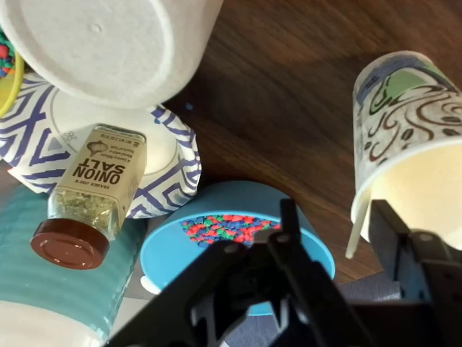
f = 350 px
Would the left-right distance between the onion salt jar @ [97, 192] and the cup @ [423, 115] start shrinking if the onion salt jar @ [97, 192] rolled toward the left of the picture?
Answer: no
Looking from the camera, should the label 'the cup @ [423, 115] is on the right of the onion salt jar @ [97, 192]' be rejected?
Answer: no
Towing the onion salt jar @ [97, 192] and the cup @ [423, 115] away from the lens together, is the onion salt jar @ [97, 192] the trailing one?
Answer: no
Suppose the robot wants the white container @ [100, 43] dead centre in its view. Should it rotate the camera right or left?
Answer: left
